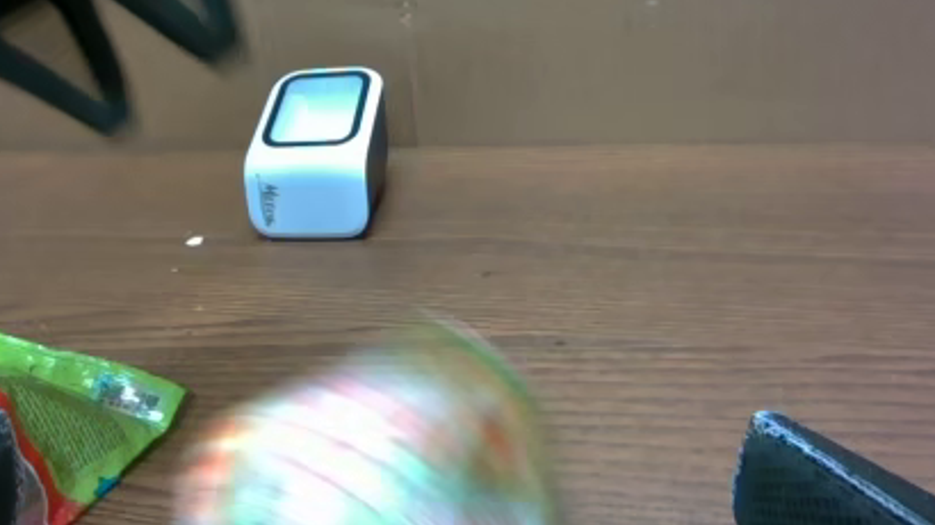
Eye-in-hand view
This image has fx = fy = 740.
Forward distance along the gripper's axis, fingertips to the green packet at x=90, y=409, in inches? That'd be 8.0 inches.
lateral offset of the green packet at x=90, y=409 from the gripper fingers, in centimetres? Something like 13.8 centimetres left.
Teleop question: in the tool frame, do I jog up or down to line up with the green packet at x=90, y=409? Move the gripper down.
